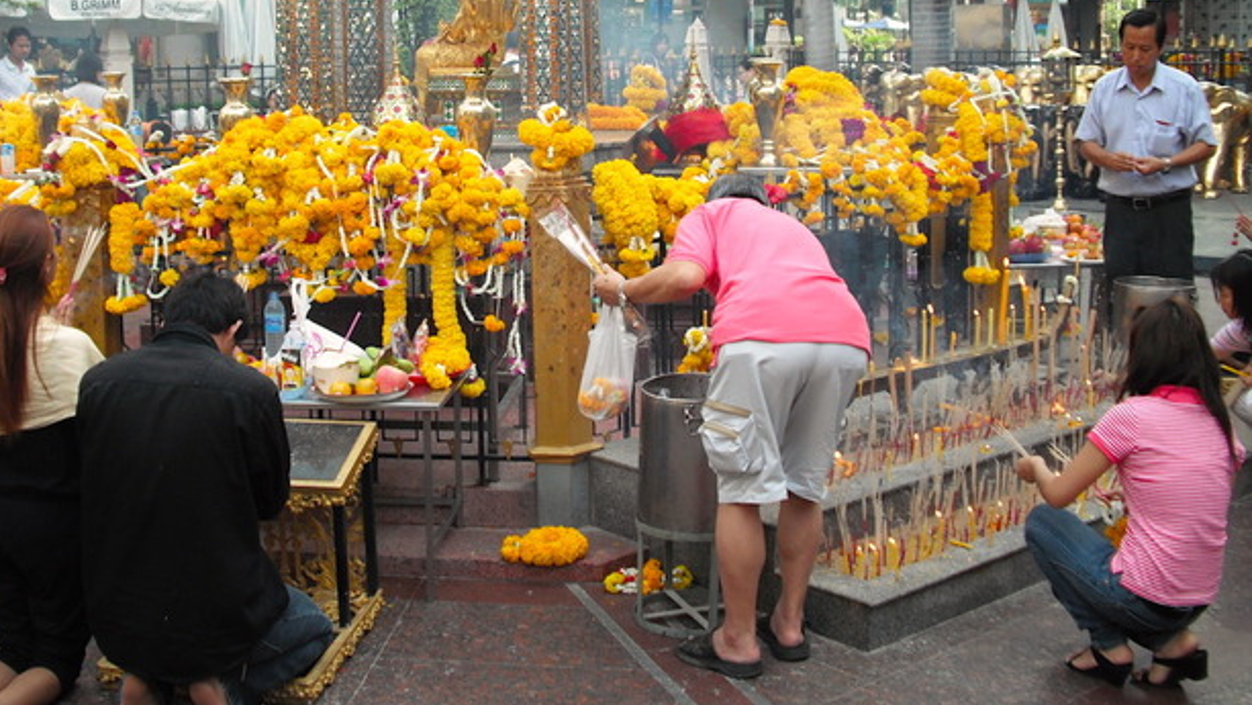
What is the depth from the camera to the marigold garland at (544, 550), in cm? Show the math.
Edge pixels: (500, 547), (589, 547)
Real size parallel to the image plane ≈ 37.0 cm
Apparent size = 589 - 500 = 89 px
Focal length ≈ 1340 px
Distance from the camera = focal length · real size / apparent size = 1340 · 37.0 / 89 = 557.1 cm
